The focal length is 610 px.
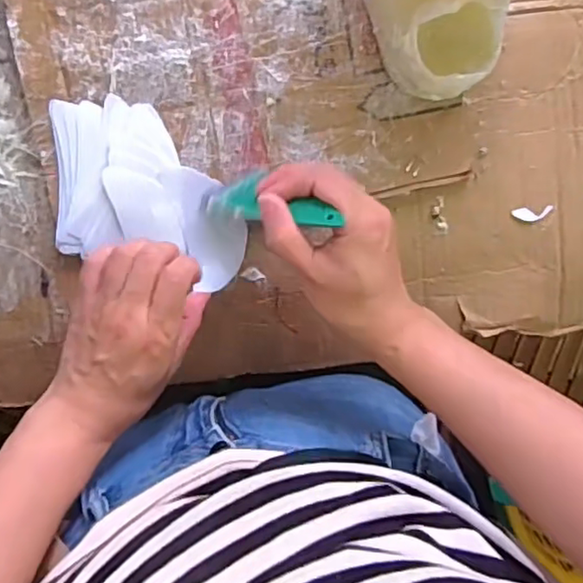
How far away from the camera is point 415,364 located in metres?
0.395

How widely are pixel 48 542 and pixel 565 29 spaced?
52.3cm

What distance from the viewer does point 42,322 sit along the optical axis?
482 mm

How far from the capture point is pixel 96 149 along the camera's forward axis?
1.441 ft

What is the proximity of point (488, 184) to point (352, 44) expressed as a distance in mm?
161

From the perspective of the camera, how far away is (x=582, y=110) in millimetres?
503

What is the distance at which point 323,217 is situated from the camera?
37.2 centimetres

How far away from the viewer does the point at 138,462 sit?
1.367ft

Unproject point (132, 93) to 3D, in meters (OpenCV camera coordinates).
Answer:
(-0.121, -0.152, 0.436)

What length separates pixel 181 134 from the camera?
17.83 inches

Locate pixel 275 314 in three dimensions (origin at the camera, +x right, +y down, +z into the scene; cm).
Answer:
(-1.5, 1.3, 51.2)

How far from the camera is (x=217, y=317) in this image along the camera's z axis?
1.667 feet

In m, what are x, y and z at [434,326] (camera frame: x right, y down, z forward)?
(0.090, 0.018, 0.411)

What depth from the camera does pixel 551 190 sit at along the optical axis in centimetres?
51.8
